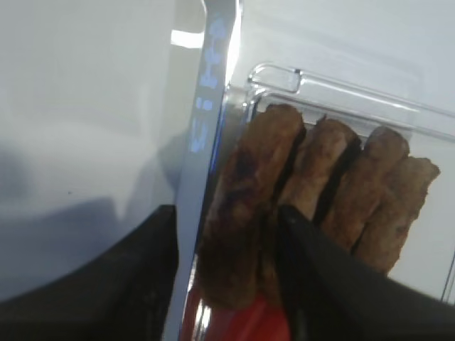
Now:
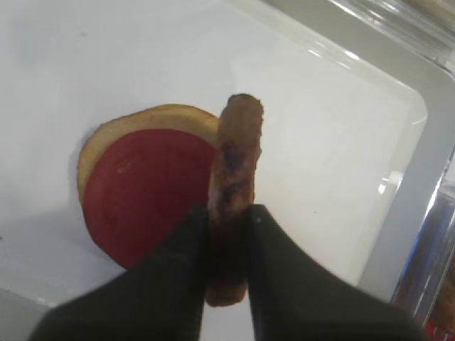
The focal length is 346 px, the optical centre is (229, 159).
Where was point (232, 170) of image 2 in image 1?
moved
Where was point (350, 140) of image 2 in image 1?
[87, 76]
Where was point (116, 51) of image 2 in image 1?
out of view
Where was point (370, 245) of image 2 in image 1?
hidden
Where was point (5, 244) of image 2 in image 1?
out of view
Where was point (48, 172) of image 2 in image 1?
out of view
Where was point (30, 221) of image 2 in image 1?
out of view
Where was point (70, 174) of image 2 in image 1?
out of view
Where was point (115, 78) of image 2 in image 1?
out of view
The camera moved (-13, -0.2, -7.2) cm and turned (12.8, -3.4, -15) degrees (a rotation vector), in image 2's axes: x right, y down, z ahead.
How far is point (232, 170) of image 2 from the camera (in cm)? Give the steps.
Same point in image 1: it moved, so can't triangulate
Estimated depth ~ 10.4 cm
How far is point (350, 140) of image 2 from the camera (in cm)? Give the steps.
Same point in image 1: (87, 76)
Lens distortion: small
With the camera's turn undone = (87, 76) rotated by (-12.8, 3.4, 15) degrees = (130, 126)
Parallax in x = 130 - 350 = -220 px
Pixels from centre = 130 - 229 = -99 px
Depth = (focal length * move right - pixels from centre * move ahead) / parallax = (346 * (-13) - (-99) * (-7.2)) / (-220) = (-4498 - 712.8) / (-220) = -5210.8 / (-220) = 23.7 cm
